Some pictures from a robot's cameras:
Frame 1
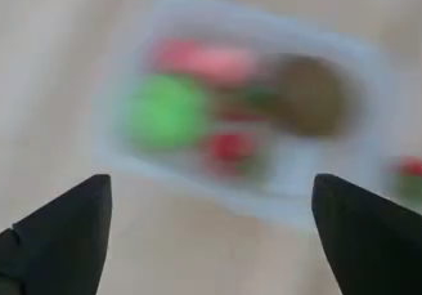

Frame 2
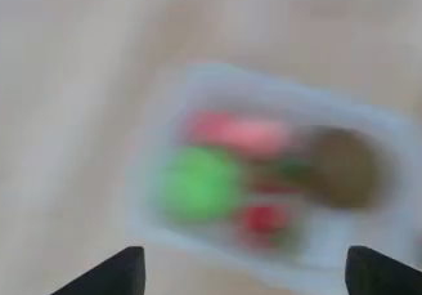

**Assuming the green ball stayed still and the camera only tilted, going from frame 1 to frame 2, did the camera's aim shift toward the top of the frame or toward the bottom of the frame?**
toward the top of the frame

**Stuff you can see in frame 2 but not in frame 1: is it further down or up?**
up

